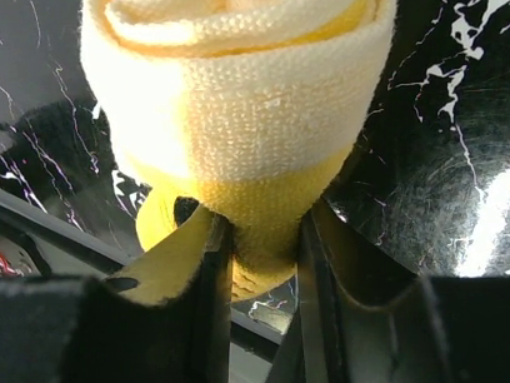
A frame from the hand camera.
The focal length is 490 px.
Depth of the yellow towel seen at column 238, row 31 from the viewer? Tell me briefly. Answer: I'd estimate 8.0cm.
How far do I shift left or right to line up with the yellow towel seen at column 238, row 31? Tell me briefly. Answer: 0.4cm to the left, roughly.
